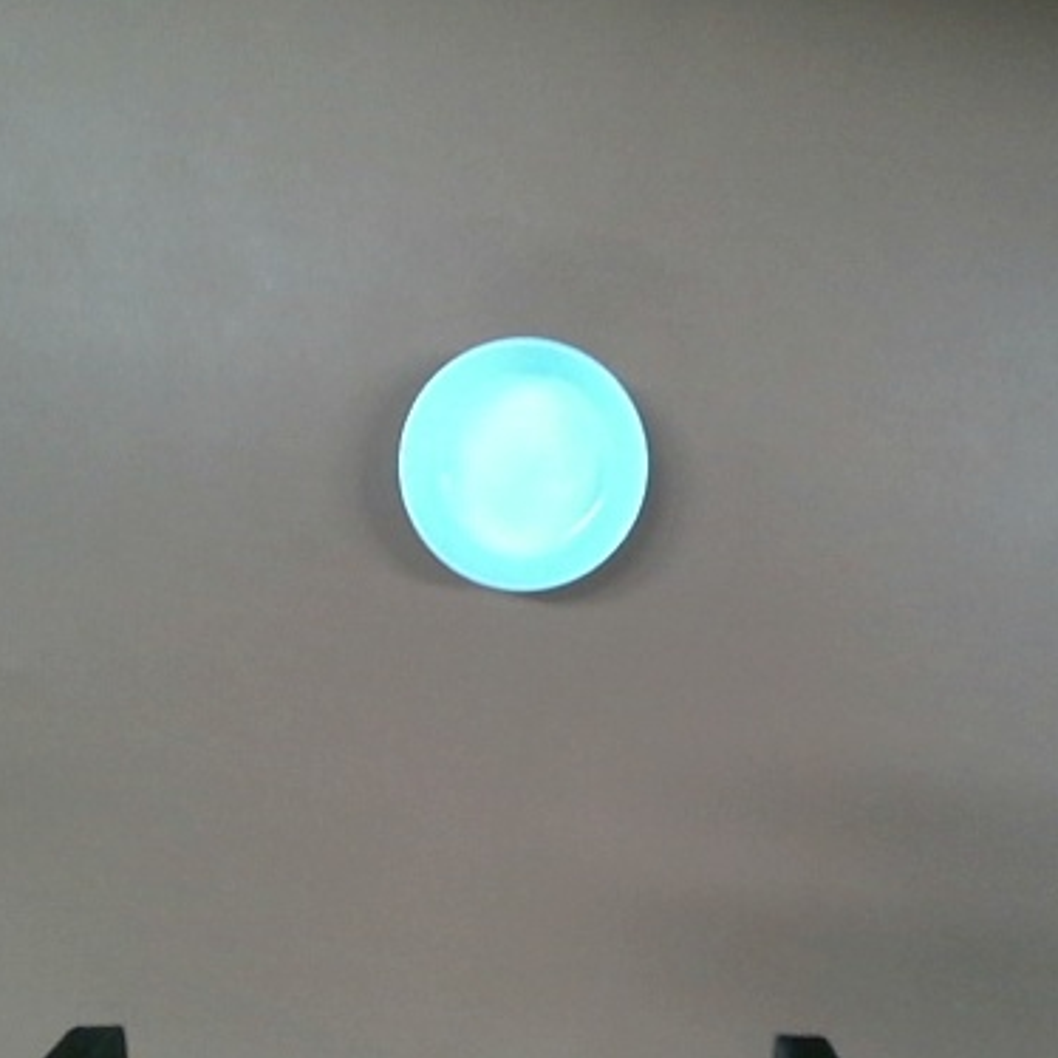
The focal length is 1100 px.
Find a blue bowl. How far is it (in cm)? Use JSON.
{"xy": [521, 465], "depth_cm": 56.7}
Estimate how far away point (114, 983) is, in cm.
61.9
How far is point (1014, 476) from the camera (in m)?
0.566
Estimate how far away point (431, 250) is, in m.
0.555
